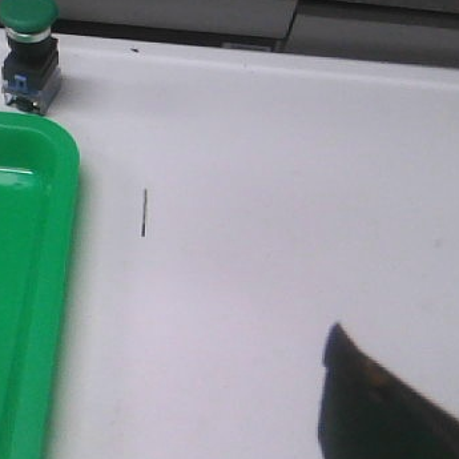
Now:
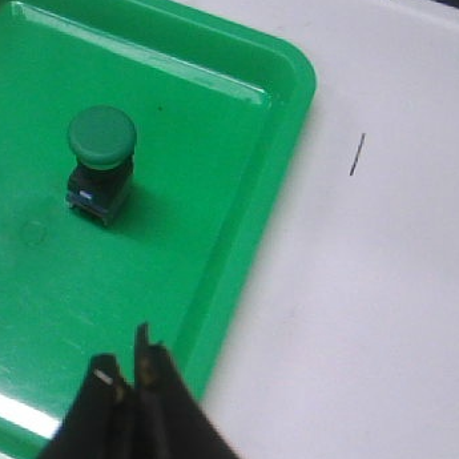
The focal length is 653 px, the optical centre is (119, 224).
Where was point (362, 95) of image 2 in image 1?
[134, 150]
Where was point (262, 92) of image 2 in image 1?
[30, 173]
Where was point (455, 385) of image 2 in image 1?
[307, 430]
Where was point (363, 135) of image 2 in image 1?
[145, 190]
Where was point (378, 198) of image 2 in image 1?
[177, 252]
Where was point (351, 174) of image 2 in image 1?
[143, 235]
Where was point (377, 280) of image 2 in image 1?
[198, 340]
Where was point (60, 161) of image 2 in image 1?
out of view
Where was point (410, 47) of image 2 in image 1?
[168, 93]
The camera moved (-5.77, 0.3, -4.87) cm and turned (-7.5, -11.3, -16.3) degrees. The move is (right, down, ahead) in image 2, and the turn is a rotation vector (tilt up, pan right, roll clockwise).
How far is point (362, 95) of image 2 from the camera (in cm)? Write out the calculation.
Same point in image 1: (134, 150)
Lens distortion: small
Without the rotation = (134, 150) rotated by (7.5, 11.3, 16.3) degrees = (300, 86)
Shift in x = 300 - 362 = -62 px
Pixels from centre = 300 - 119 = 181 px
Depth = (focal length * move right - pixels from centre * move ahead) / shift = (653 * (-5.77) - 181 * (-4.87)) / (-62) = (-3767.81 - (-881.47)) / (-62) = -2886.34 / (-62) = 46.6 cm
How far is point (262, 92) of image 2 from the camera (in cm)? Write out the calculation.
Same point in image 1: (30, 173)
Lens distortion: small
Without the rotation = (30, 173) rotated by (7.5, 11.3, 16.3) degrees = (188, 82)
Shift in x = 188 - 262 = -74 px
Pixels from centre = 188 - 119 = 69 px
Depth = (focal length * move right - pixels from centre * move ahead) / shift = (653 * (-5.77) - 69 * (-4.87)) / (-74) = (-3767.81 - (-336.03)) / (-74) = -3431.78 / (-74) = 46.4 cm
